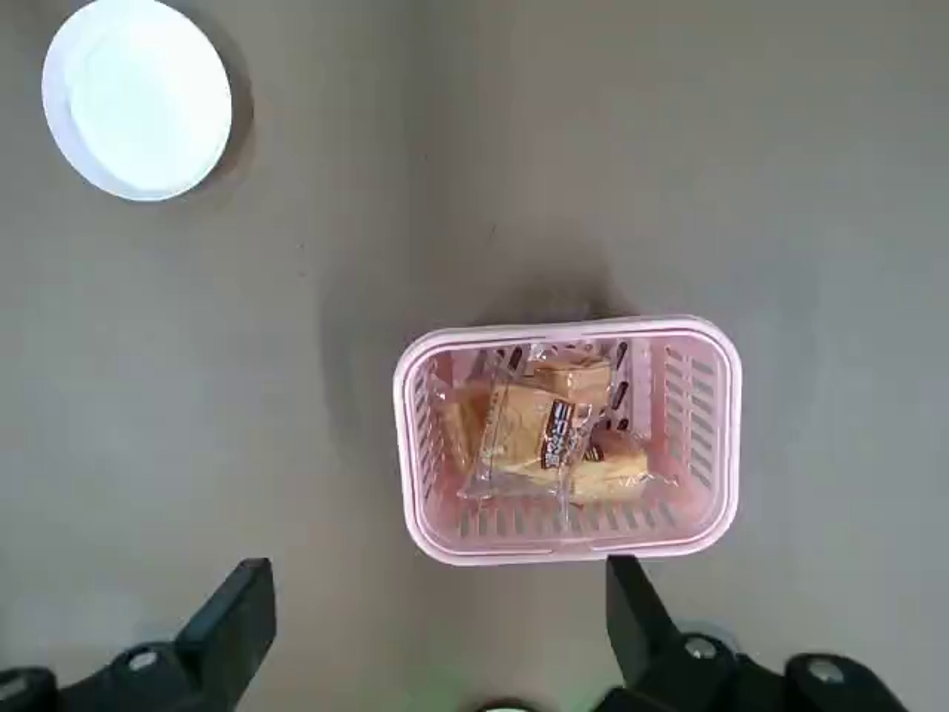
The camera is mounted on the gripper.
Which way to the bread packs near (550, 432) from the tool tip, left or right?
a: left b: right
b
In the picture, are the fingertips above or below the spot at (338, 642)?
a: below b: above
b
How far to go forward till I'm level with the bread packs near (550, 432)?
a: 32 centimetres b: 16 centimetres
a
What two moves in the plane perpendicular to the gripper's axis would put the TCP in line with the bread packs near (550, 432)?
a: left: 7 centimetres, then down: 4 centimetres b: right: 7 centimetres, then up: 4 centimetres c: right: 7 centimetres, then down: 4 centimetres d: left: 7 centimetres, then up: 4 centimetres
c
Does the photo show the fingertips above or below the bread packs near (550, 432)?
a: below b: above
a
